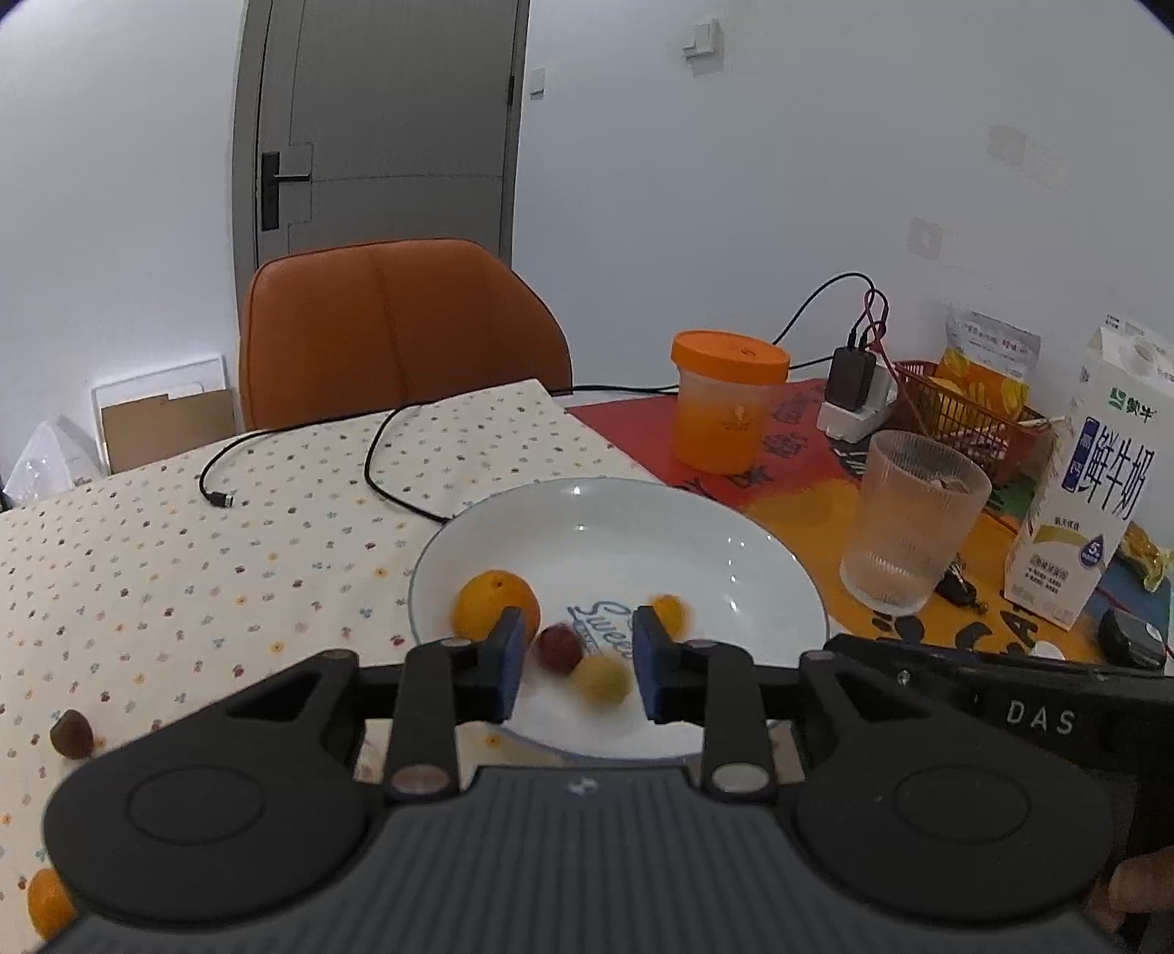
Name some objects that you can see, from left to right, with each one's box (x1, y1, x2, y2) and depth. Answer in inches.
1. brown leather chair: [240, 239, 572, 428], 23.6 in
2. white bowl: [409, 478, 828, 761], 12.8 in
3. orange fruit: [451, 569, 540, 646], 9.4 in
4. brown round nut: [533, 622, 584, 676], 9.5 in
5. yellow round fruit: [570, 652, 632, 709], 9.2 in
6. orange lidded plastic jar: [671, 329, 790, 475], 15.9 in
7. white power strip: [817, 365, 897, 443], 21.8 in
8. black power adapter: [825, 346, 877, 412], 20.8 in
9. clear plastic cup: [840, 431, 991, 616], 10.3 in
10. red plastic basket: [892, 360, 1050, 487], 18.8 in
11. yellow round fruit: [930, 377, 976, 436], 20.5 in
12. orange snack bag: [935, 312, 1041, 420], 20.6 in

